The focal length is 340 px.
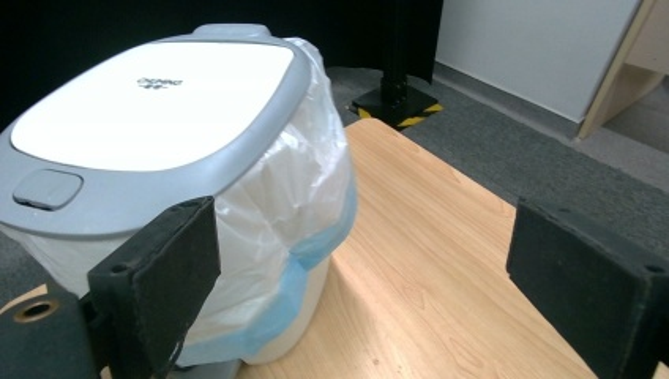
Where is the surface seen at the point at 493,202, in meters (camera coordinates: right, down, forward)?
(0.209, 0.018, 0.448)

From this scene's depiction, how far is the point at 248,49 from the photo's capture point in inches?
10.18

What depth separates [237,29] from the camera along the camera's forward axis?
29.3cm

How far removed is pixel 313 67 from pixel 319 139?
0.197ft

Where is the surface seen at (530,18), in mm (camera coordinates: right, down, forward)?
(742, -643, 1277)

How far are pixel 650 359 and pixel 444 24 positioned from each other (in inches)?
71.17

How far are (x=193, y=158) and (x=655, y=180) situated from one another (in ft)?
5.106

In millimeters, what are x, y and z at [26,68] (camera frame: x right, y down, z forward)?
(-903, -354, 1001)

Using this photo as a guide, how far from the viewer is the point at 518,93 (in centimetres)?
148.3

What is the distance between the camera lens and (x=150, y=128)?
19.5 centimetres

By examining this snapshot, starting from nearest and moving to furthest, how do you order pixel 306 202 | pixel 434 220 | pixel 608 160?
pixel 306 202 < pixel 434 220 < pixel 608 160

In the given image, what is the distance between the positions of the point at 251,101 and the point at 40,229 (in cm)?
12.4

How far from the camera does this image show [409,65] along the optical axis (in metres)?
1.538

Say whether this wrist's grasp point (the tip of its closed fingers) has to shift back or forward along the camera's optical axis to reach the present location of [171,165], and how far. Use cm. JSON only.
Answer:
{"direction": "forward", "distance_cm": 5.9}

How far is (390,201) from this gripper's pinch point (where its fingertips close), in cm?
36.5

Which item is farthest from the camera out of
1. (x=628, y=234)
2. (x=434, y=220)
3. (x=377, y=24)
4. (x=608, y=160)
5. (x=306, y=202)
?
(x=377, y=24)

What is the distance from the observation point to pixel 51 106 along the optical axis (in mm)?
227

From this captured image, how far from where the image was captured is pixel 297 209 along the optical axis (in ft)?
0.706

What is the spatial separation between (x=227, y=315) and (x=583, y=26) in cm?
145.6

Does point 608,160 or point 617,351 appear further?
point 608,160

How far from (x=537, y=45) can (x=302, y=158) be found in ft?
4.793

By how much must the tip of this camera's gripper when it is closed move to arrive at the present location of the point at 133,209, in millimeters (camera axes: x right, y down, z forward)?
(-103, 3, 48)

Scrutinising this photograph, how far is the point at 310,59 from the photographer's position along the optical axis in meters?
0.258

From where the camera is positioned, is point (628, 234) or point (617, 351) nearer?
point (617, 351)

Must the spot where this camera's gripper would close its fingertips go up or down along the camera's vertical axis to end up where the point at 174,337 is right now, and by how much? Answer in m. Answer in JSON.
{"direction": "down", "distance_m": 0.024}

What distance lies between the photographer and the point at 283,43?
26.5 centimetres

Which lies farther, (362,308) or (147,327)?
(362,308)
